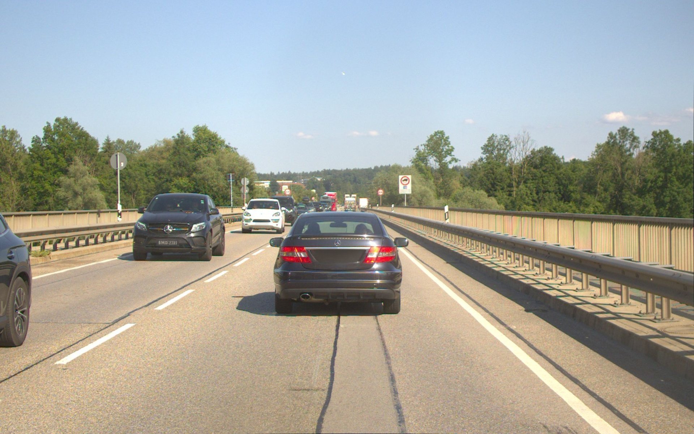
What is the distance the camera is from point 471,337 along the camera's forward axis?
1401 cm

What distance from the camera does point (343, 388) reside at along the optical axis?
1031 cm

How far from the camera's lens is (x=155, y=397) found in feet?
31.7

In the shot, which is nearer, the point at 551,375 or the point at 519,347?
the point at 551,375

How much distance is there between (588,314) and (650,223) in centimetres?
430

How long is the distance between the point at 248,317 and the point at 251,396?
6619 mm

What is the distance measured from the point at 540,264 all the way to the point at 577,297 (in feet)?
19.2

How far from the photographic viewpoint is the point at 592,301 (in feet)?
55.7

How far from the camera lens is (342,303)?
50.6ft

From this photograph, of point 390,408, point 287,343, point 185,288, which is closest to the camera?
point 390,408

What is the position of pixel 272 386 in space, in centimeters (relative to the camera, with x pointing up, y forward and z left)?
(-143, 1030, 60)

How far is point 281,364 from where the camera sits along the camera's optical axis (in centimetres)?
1190

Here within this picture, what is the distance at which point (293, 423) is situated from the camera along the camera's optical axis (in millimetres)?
8558

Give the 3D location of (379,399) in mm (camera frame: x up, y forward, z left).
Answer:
(-1449, 9662, -274)

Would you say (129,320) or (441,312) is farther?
(441,312)

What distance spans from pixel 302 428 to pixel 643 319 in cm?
709

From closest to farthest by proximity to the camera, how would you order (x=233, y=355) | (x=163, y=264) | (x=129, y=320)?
(x=233, y=355), (x=129, y=320), (x=163, y=264)

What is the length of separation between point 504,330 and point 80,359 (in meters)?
5.43

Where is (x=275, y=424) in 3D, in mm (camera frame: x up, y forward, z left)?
(-1439, 8492, 474)

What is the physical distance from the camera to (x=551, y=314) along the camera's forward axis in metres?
17.4

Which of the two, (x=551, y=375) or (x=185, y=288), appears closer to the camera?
(x=551, y=375)

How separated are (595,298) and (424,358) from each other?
6200 millimetres

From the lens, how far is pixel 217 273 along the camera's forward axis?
26.4 meters
